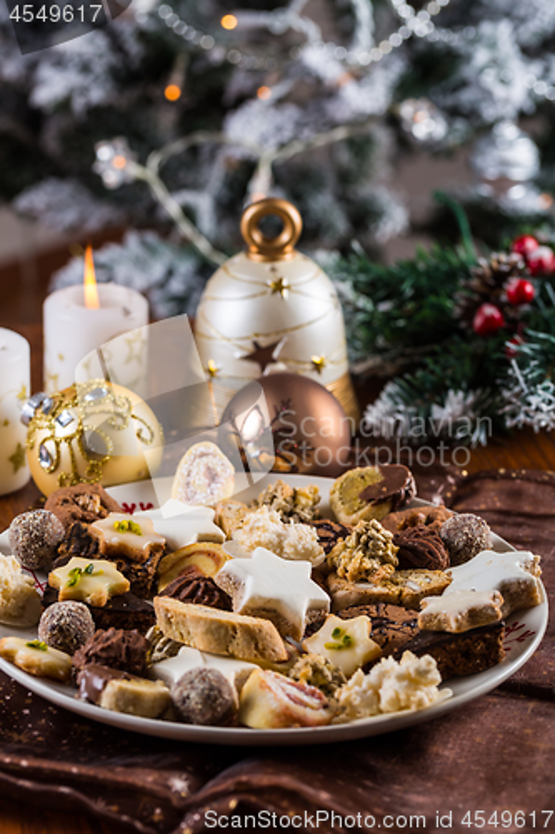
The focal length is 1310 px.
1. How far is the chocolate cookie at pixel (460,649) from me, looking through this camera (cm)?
roughly 54.3 cm
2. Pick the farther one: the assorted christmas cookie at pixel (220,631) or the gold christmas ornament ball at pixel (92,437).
the gold christmas ornament ball
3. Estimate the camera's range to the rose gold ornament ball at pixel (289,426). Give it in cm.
roughly 70.8 cm
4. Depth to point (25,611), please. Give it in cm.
roughly 58.0 cm
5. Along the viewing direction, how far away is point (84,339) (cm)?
roughly 75.6 cm
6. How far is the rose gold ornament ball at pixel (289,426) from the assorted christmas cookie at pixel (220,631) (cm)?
roughly 18.5 cm
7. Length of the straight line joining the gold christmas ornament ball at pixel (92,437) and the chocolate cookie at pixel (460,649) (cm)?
roughly 24.8 cm
